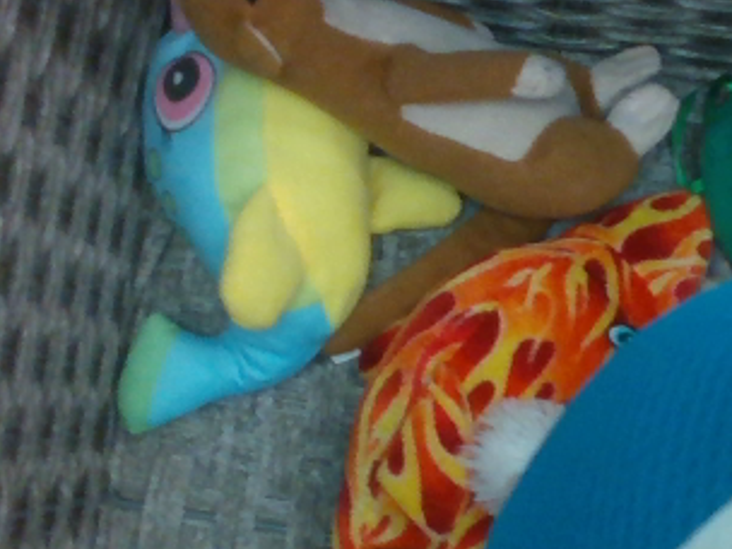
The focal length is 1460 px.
**Question:** yellow-blue fish plush visible? Format: JSON
**Answer:** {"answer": true}

**Question:** Do you see a brown dog plush anywhere? Format: JSON
**Answer:** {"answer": true}

**Question:** How far away does the surface at (292, 6) sit from the point where this was shot (millimetres)? Format: JSON
**Answer:** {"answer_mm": 544}

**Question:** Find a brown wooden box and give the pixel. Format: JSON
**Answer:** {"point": null}

